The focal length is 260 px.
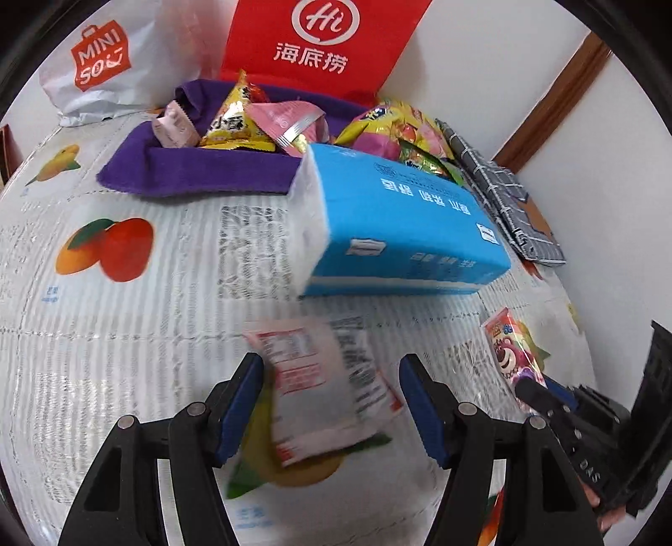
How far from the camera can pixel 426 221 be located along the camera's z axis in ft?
0.444

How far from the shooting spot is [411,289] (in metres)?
0.170

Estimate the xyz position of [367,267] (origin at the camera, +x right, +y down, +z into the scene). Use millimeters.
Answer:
(19, -12, 132)

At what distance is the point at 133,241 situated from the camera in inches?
5.03

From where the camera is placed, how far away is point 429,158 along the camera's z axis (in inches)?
7.88

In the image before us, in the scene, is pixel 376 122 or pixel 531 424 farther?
pixel 376 122

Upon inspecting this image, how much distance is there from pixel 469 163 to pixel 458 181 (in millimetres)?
229

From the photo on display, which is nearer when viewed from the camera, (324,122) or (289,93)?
(324,122)

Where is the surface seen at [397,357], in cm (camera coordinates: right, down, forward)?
(4.0, 4.0, 15.2)

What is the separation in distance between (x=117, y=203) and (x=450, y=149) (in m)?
0.504

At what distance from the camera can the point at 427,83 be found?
356 mm

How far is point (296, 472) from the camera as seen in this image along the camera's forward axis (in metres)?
0.096

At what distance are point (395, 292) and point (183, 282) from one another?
0.438ft

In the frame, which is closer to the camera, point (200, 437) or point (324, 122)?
point (200, 437)

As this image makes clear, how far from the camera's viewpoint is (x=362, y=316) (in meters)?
0.159

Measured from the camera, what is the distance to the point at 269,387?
0.376ft

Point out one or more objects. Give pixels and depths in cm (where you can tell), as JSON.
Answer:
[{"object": "purple cloth", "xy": [202, 168], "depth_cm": 14.2}, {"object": "white MINISO bag", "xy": [101, 59]}, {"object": "red bag", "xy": [319, 42]}, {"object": "blue tissue pack", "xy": [399, 227], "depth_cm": 12.4}]

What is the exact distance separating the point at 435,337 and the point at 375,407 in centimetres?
7.2
